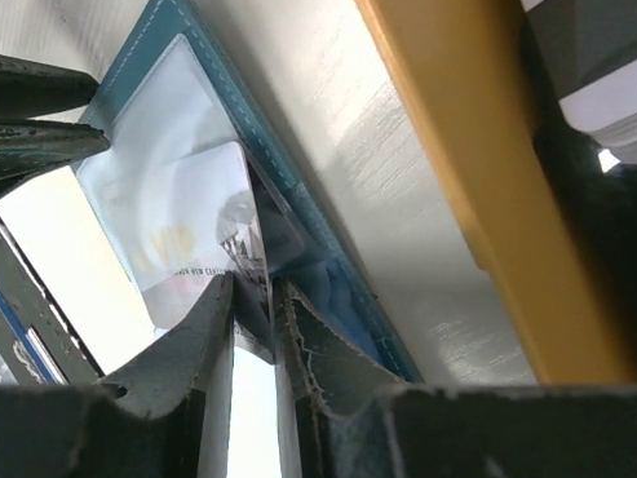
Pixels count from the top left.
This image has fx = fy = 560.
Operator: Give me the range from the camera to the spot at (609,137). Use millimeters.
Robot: Close to 68 mm.
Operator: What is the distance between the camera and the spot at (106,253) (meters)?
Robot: Maybe 0.217 m.
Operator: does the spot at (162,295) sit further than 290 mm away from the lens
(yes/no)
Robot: no
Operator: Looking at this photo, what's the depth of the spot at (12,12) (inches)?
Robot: That's 7.5 in.
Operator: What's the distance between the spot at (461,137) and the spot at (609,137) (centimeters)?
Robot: I'd say 1.7 cm.
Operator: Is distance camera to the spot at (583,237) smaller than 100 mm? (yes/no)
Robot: yes
